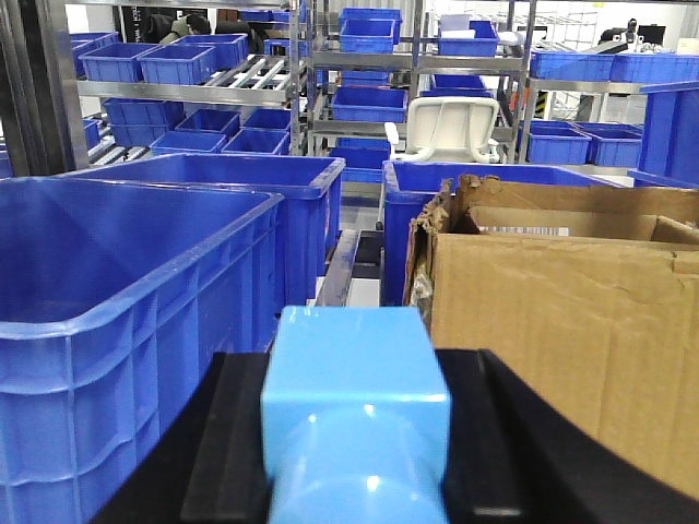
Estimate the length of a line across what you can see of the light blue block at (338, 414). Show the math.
Physical size ≈ 2.9 cm
Edges: (261, 414), (449, 414)
Apparent size = 449 − 261 = 188 px
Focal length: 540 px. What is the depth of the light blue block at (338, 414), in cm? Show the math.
Distance from the camera = focal length × physical size / apparent size = 540 × 2.9 / 188 = 8.3 cm
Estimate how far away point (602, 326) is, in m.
0.323
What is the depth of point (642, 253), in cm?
31.2
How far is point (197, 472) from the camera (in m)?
0.074
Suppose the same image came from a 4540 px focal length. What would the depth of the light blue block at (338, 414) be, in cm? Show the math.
Distance from the camera = focal length × physical size / apparent size = 4540 × 2.9 / 188 = 70.0 cm
